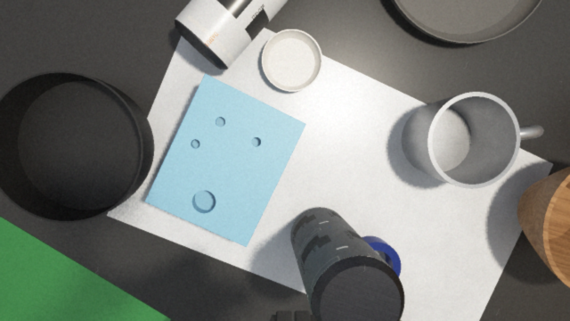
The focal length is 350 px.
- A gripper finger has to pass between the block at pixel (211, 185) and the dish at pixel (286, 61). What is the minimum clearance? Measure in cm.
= 1.9
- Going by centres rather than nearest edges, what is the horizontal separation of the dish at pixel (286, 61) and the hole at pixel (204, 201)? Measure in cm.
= 13.4
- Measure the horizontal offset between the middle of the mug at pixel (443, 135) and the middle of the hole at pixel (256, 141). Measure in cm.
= 16.5
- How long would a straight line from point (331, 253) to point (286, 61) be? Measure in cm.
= 17.5
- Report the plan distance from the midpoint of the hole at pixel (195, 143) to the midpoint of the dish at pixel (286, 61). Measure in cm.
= 10.3
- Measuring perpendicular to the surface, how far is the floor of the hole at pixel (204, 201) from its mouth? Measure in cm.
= 1.2
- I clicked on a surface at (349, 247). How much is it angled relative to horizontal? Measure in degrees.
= 90
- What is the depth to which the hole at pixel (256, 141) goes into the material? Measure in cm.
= 0.7
